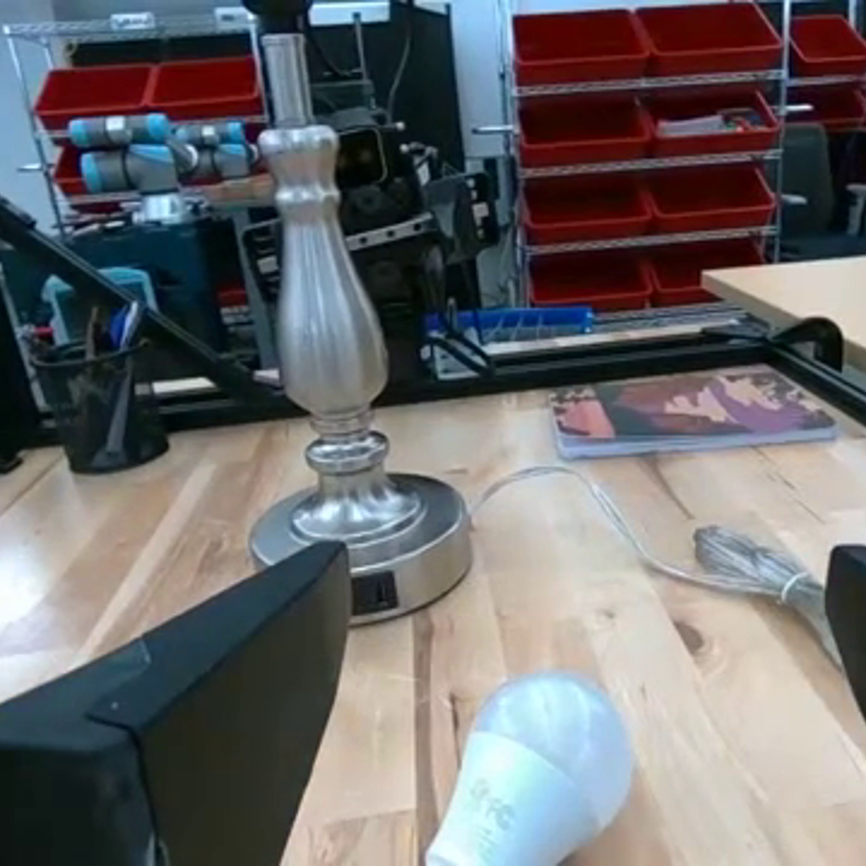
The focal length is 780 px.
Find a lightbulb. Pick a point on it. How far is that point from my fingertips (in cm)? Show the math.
Where the fingertips would meet: pixel (593, 568), depth ≈ 10.9 cm
Lightbulb: pixel (544, 780), depth ≈ 24.4 cm
Forward = object depth − fingertip depth = 24.4 − 10.9 = 13.5 cm
Right of the fingertips ≈ -0.2 cm
Down from the fingertips ≈ 9.0 cm
Distance = √(forward² + right² + down²) = √(13.5² + (-0.2)² + 9.0²) = 16.2 cm
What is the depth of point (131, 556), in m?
0.504
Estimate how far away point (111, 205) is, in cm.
245.3
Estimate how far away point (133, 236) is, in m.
2.295
